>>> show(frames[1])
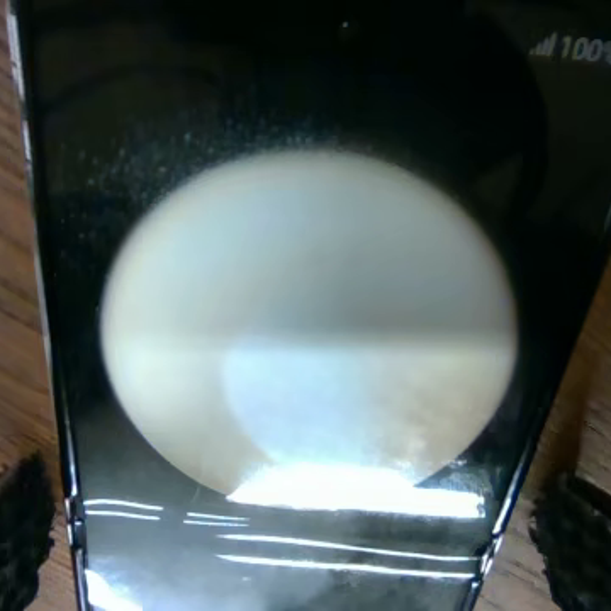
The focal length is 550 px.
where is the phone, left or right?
Right.
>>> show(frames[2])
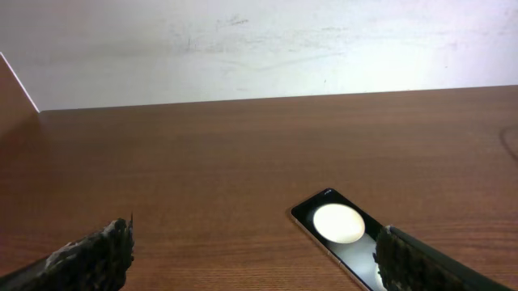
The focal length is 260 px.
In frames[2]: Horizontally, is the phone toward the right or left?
Right.
